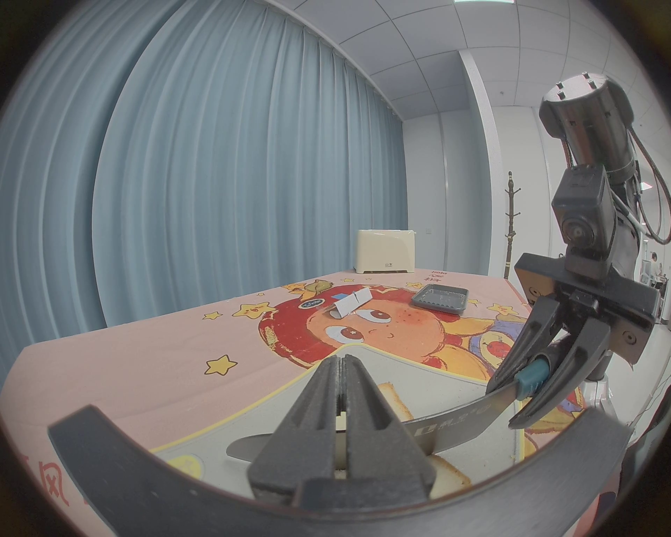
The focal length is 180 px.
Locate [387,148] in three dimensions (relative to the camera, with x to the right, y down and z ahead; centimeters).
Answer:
(66.2, -154.5, 206.2)

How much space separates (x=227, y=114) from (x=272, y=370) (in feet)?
3.482

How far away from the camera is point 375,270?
64.6 centimetres

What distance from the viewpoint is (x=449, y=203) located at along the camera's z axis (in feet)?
8.016

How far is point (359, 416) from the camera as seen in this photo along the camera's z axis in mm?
37

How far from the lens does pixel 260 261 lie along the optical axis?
920 mm

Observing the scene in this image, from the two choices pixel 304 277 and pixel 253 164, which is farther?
pixel 304 277

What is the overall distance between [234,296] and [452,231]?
9.590ft

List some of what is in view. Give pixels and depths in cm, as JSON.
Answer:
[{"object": "dark plate", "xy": [439, 299], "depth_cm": 35.7}]

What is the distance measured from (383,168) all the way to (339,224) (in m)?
1.159

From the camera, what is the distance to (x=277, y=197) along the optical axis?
0.946 meters

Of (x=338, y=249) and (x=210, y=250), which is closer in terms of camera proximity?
(x=210, y=250)

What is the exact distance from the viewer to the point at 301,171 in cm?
103.4

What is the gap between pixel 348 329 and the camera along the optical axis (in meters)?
0.263

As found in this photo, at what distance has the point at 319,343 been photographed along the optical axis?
22.3 centimetres

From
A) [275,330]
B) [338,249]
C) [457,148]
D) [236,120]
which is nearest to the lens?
[275,330]

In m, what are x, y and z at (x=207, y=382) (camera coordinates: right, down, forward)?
(-0.122, 0.110, 0.131)

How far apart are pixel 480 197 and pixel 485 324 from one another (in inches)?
112.28
